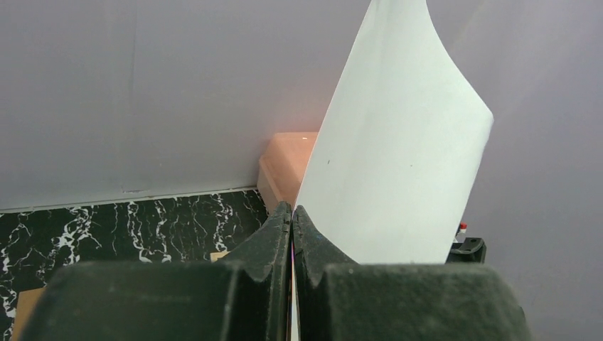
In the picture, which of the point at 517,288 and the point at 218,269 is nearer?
the point at 218,269

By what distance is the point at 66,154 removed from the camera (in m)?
0.644

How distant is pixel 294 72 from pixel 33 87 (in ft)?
1.663

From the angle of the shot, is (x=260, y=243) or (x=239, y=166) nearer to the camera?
(x=260, y=243)

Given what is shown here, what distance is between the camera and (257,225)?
84.3 centimetres

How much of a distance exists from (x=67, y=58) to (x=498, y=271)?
3.428 ft

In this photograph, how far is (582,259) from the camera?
62.9cm

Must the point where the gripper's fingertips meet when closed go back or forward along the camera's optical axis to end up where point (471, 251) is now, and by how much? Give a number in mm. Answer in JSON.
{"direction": "forward", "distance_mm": 228}

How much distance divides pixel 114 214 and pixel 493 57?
1003 mm

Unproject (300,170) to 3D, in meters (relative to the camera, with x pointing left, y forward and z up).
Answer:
(-0.011, 0.745, 0.006)

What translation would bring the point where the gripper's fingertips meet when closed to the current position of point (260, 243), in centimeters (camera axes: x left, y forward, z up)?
(0.9, -5.5, -0.4)

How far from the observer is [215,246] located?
0.755 metres

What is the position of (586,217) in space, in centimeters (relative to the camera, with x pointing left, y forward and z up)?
(-59.3, 61.9, -9.0)

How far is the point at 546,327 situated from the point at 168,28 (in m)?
1.022

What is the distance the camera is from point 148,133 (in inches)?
27.18

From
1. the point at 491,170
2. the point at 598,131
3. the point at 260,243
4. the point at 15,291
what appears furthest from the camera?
the point at 491,170

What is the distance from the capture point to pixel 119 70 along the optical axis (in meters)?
0.577

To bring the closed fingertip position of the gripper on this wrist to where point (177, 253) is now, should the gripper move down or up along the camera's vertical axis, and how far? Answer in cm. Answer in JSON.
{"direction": "down", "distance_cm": 16.8}

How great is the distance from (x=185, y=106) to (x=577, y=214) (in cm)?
86.4

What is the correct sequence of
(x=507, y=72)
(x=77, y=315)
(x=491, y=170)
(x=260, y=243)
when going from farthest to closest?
(x=491, y=170) > (x=507, y=72) > (x=260, y=243) > (x=77, y=315)

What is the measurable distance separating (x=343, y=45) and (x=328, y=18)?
82 millimetres

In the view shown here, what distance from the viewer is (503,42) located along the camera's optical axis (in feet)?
2.401

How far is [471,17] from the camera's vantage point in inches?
31.19

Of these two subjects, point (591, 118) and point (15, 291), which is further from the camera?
point (591, 118)

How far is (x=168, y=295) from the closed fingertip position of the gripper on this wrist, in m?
0.119

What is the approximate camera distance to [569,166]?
63.9cm

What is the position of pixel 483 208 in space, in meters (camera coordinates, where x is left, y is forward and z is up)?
(-0.490, 0.797, -0.092)
